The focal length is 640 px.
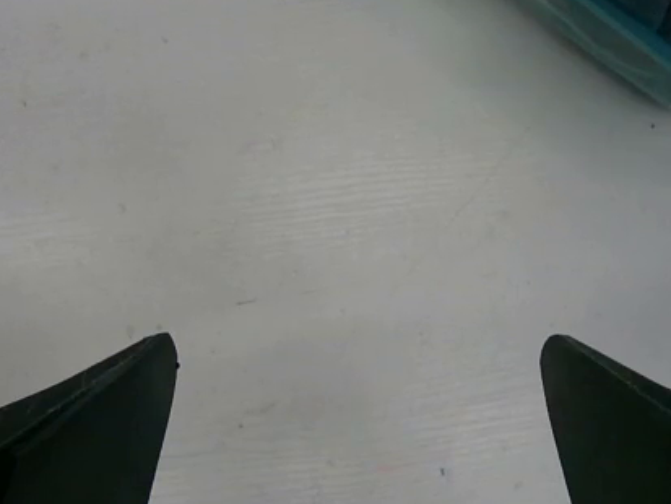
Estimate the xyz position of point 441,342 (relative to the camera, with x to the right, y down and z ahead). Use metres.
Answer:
(0.058, 0.050, 0.348)

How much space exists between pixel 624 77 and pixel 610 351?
0.15m

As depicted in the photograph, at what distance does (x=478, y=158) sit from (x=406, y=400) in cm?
13.9

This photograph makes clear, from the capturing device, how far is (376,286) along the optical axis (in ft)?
1.14

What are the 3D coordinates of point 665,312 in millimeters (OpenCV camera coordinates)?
(187, 35, 352)

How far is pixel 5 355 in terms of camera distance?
0.34 meters

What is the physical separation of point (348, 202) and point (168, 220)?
0.10m

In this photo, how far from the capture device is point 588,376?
0.12m

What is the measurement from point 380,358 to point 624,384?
24.3 cm

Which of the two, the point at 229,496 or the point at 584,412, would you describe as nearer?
the point at 584,412

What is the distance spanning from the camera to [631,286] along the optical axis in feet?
1.16

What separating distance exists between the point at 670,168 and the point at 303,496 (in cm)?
27.6

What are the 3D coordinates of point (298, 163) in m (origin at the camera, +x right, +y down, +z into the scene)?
(-0.020, -0.047, 0.349)

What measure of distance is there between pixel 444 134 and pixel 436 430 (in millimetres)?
163

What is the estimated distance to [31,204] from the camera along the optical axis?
34.4 cm

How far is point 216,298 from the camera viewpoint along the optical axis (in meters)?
0.34

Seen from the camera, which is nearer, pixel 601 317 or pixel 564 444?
pixel 564 444

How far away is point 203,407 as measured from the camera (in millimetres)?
343

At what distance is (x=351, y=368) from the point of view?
1.134 feet

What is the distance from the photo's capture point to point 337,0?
353 millimetres
